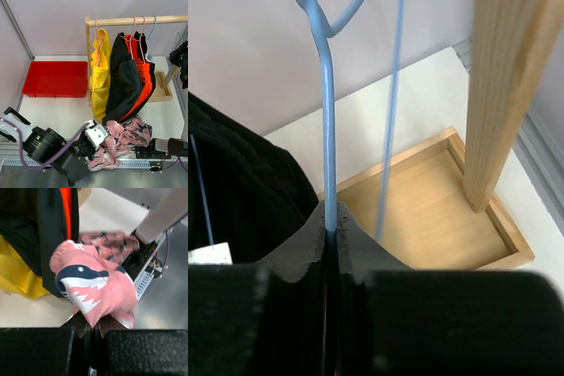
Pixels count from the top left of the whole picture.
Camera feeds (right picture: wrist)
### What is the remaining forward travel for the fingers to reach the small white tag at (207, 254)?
Around 18 millimeters.

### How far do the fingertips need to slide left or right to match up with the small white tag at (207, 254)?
86 millimeters to the left.

